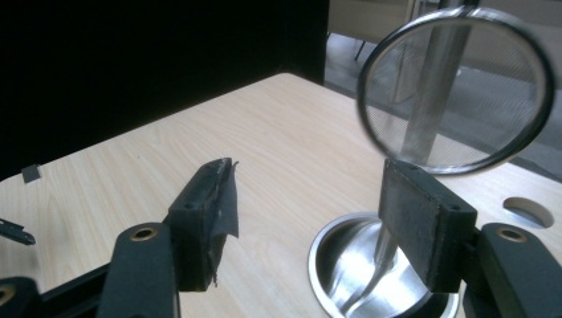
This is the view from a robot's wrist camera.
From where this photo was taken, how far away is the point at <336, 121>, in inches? 20.2
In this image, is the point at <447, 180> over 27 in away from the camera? no
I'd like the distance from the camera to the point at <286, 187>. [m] 0.393
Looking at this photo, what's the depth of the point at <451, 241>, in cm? 7.0
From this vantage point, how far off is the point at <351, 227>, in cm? 32.8
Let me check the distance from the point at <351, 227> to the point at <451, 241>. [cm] 26.8
